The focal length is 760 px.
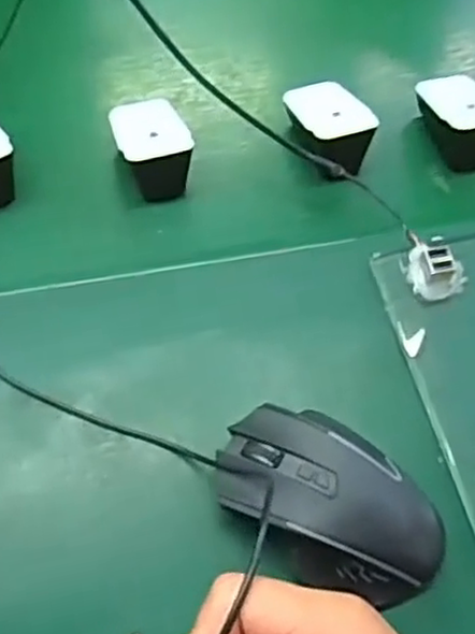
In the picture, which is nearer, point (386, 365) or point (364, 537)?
point (364, 537)

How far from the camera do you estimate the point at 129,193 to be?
0.505 m

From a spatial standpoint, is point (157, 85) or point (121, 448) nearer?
point (121, 448)

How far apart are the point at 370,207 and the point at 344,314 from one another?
8.2 centimetres

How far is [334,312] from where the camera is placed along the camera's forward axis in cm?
45.4

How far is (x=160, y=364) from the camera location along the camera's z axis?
1.424 ft

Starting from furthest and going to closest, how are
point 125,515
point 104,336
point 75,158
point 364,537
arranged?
point 75,158 → point 104,336 → point 125,515 → point 364,537

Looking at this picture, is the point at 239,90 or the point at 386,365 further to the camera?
the point at 239,90

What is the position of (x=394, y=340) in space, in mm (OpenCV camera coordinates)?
(93, 13, 448)

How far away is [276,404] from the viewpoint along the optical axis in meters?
0.422

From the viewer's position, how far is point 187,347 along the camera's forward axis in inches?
17.36

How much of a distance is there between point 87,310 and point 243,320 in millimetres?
92

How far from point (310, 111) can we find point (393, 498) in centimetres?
25.6

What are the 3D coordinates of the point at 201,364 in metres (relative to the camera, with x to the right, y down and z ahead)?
(-0.021, 0.027, 0.434)

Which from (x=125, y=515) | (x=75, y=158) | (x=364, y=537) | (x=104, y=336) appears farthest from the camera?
(x=75, y=158)

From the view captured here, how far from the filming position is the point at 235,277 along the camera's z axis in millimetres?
461

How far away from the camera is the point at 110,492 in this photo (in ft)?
1.316

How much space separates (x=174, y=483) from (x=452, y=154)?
0.294 m

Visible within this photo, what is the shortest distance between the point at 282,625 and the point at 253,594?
15 mm

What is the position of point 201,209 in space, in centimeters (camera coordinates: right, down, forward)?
(-2.4, -7.3, 50.9)

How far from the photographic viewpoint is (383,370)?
0.443 m

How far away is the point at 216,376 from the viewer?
1.412 ft

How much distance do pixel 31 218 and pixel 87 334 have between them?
0.329ft
